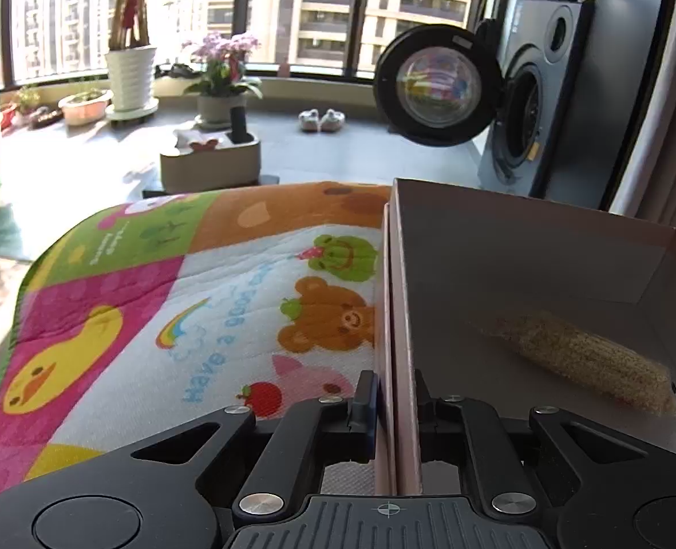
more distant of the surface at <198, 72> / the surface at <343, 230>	The surface at <198, 72>.
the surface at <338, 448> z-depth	9.0 centimetres.
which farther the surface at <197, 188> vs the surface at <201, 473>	The surface at <197, 188>.
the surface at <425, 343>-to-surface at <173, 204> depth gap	20.4 centimetres.
